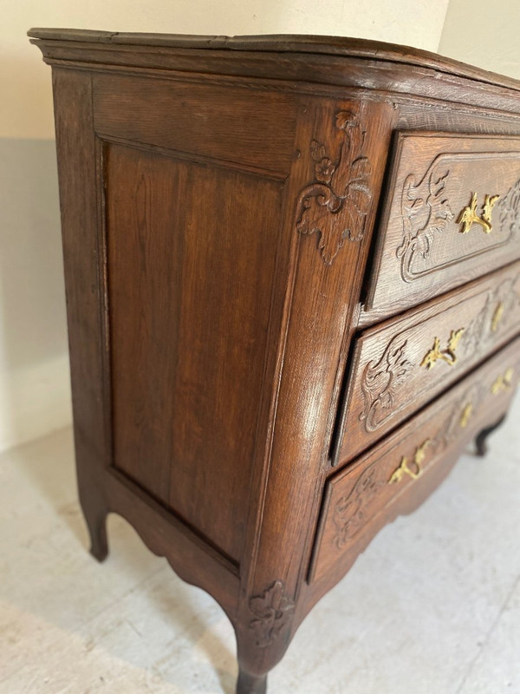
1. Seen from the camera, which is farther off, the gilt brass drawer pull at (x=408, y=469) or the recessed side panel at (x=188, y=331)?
The gilt brass drawer pull
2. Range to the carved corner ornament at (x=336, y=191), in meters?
Approximately 0.913 meters
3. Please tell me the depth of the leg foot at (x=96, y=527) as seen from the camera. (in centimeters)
Approximately 146.6 centimeters
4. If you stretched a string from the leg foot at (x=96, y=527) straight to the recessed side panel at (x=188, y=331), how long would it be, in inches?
Approximately 20.7 inches
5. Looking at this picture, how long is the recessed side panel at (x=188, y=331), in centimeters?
Approximately 54.0 centimeters
